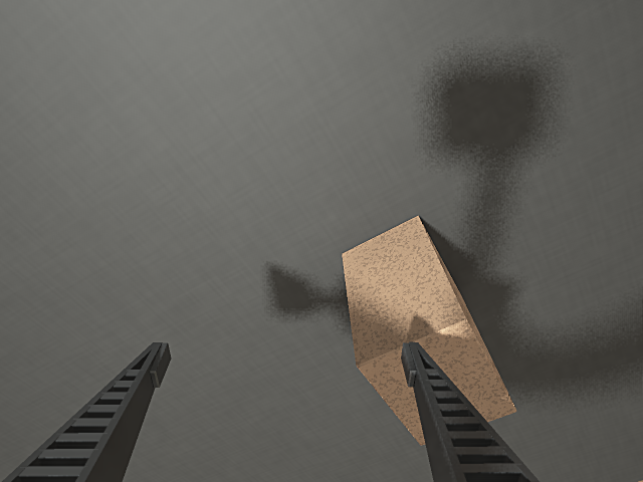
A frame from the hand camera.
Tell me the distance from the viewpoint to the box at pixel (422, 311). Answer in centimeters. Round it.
roughly 19 cm
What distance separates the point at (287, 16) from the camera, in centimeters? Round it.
roughly 19 cm
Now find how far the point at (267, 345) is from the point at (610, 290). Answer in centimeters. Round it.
roughly 23 cm
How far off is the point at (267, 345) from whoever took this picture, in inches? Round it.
roughly 12 in
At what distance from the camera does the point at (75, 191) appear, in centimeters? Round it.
roughly 23 cm
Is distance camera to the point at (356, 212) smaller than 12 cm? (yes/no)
no
